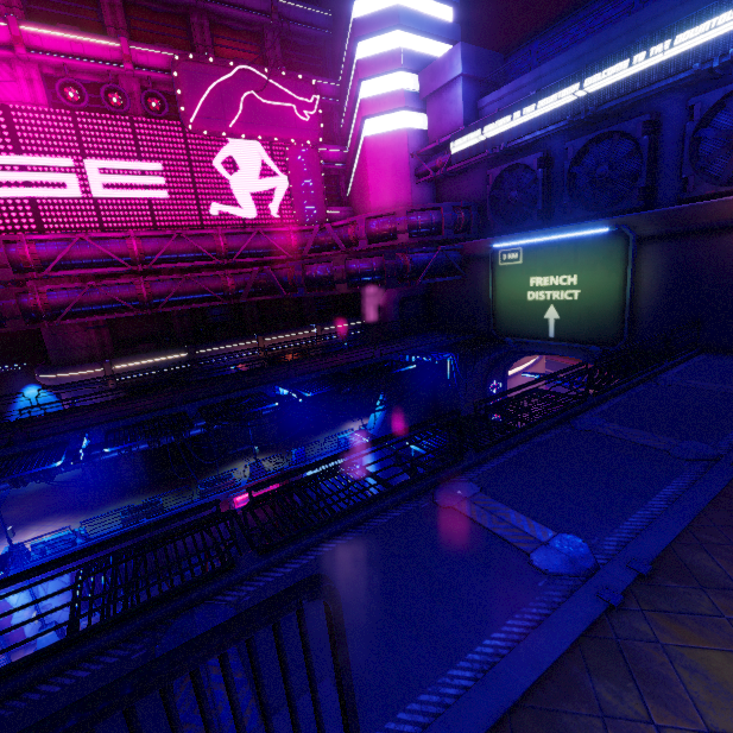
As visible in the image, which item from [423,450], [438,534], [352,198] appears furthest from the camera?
[352,198]

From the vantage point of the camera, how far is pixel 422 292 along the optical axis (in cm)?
2857

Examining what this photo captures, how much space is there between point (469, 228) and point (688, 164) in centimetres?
1187

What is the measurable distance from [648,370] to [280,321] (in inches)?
990

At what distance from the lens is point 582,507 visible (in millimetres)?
6967

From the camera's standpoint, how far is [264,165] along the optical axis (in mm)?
27277

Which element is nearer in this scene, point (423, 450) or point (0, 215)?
point (423, 450)

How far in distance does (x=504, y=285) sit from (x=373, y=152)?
1535cm

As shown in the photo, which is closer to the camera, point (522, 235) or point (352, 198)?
point (522, 235)

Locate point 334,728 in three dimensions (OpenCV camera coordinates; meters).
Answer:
(-0.29, 3.24, 3.38)

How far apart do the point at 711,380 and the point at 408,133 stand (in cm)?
2504

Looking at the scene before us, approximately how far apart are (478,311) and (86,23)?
29.5 metres

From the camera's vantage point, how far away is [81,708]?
1564 mm

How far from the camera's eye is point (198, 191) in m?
25.3

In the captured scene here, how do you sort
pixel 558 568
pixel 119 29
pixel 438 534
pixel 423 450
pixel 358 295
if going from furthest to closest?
pixel 358 295, pixel 119 29, pixel 423 450, pixel 438 534, pixel 558 568

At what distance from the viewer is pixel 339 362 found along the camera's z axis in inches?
853

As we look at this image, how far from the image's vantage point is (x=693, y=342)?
1547 centimetres

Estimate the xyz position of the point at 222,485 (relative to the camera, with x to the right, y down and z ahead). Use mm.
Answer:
(-9475, 7832, 24992)

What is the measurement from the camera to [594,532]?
6321mm

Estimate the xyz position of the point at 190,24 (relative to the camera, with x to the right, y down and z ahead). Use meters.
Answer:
(-11.60, -22.56, 25.17)

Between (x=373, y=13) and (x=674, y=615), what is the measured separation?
35.8 meters

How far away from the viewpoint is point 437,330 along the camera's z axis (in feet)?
93.8

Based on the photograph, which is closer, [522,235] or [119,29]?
[522,235]
